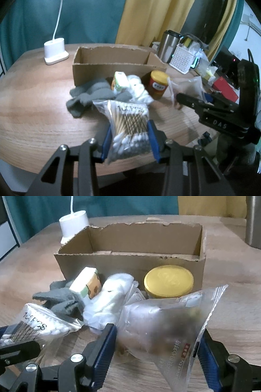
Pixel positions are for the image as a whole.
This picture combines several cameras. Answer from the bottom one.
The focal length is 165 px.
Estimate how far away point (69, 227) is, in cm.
42.7
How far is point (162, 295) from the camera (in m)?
0.172
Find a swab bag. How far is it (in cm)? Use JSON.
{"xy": [42, 326], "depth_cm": 13.5}
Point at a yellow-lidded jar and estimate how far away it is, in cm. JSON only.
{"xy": [169, 281], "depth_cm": 18.5}
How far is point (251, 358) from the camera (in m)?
0.155
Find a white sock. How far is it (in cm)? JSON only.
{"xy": [110, 300], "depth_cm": 19.2}
